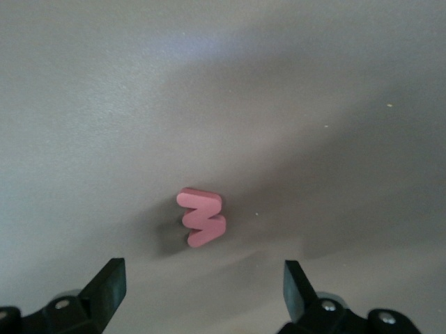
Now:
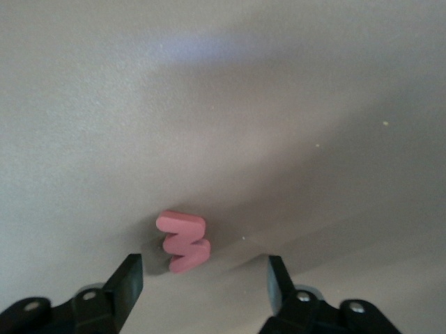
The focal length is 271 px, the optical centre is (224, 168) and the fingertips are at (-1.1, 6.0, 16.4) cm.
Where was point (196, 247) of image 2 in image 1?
[213, 221]
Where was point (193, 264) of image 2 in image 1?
[210, 238]
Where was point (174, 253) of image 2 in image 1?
[193, 227]
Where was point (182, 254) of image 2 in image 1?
[200, 228]
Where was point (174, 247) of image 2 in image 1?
[193, 222]
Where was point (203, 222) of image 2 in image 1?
[219, 198]
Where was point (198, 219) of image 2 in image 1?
[215, 196]
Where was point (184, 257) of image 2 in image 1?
[202, 231]
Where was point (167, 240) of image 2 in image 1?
[186, 215]
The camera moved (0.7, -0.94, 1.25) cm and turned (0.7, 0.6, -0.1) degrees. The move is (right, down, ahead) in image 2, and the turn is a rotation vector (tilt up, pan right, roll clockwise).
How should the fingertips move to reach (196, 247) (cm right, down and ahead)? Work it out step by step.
Same point in image 1: (213, 221)
Lens distortion: small
Corrected for the turn = (213, 221) rotated by (-0.7, -0.6, 0.1) degrees = (210, 224)
Disparity in y = 224 − 247 = -23 px
Pixels from centre = 224 − 168 = 56 px
Depth = (focal length × move down − pixels from centre × move ahead) / disparity = (271 × (-0.94) − 56 × 1.25) / (-23) = (-254.74 − 70) / (-23) = -324.74 / (-23) = 14.1 cm
Right of the camera = (x − centre x) × depth / focal length = (196 − 224) × 14.1 / 271 = -1.5 cm
Down from the camera = (y − centre y) × depth / focal length = (247 − 168) × 14.1 / 271 = 4.1 cm
From the fingertips = (right, down, depth) − fingertips = (-1.5, 4.1, 14.1) − (-1.1, 6.0, 16.4) = (-0.4, -1.9, -2.3) cm
Would the fingertips close on that exact spot? no
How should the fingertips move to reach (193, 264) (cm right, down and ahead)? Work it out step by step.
Same point in image 1: (210, 238)
Lens distortion: small
Corrected for the turn = (210, 238) rotated by (-0.7, -0.6, 0.1) degrees = (207, 242)
Disparity in y = 242 − 264 = -22 px
Pixels from centre = 242 − 168 = 74 px
Depth = (focal length × move down − pixels from centre × move ahead) / disparity = (271 × (-0.94) − 74 × 1.25) / (-22) = (-254.74 − 92.5) / (-22) = -347.24 / (-22) = 15.8 cm
Right of the camera = (x − centre x) × depth / focal length = (193 − 224) × 15.8 / 271 = -1.8 cm
Down from the camera = (y − centre y) × depth / focal length = (264 − 168) × 15.8 / 271 = 5.6 cm
From the fingertips = (right, down, depth) − fingertips = (-1.8, 5.6, 15.8) − (-1.1, 6.0, 16.4) = (-0.7, -0.4, -0.6) cm
Would the fingertips close on that exact spot? yes
